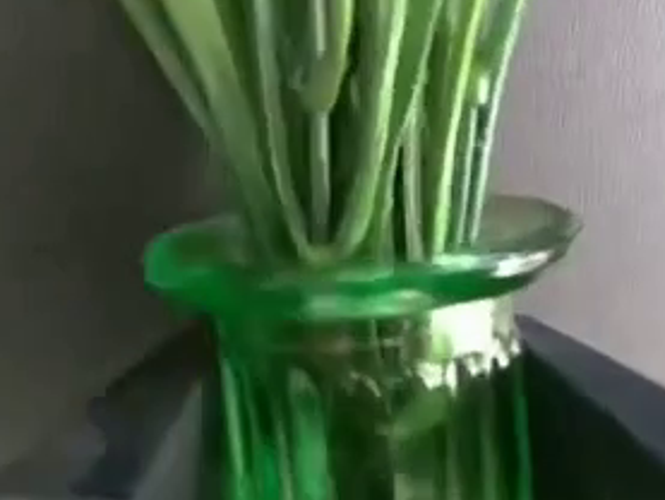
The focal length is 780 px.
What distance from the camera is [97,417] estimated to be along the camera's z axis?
7.5 centimetres

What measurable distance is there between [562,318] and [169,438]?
0.100 m

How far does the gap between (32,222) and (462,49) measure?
0.224ft

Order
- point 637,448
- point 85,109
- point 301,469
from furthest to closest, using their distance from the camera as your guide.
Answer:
point 85,109, point 301,469, point 637,448

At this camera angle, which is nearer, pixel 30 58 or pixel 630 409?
pixel 630 409

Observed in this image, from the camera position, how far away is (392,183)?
0.297 feet

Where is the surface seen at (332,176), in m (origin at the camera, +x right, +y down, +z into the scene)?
(0.000, -0.008, 0.090)

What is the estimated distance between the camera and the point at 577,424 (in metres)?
0.082

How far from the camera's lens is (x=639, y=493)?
7.1 centimetres

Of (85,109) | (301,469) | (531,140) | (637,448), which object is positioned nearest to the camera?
(637,448)

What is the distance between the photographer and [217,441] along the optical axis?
0.290 ft

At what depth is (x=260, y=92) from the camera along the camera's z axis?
3.48 inches

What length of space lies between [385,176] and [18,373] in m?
0.069

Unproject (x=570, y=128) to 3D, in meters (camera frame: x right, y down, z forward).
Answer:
(0.043, -0.022, 0.142)

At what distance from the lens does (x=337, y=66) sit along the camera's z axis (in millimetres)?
87

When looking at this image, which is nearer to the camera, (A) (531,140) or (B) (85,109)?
(B) (85,109)

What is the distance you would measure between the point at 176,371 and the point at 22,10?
0.060 meters

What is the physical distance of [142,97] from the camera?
0.116 meters

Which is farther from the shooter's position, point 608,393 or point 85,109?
point 85,109

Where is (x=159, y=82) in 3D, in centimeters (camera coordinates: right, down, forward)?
(-2.6, -2.5, 11.5)

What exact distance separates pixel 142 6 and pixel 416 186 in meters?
0.039

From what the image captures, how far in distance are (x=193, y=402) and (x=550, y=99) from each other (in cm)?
9.0

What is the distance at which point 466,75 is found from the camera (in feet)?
0.300
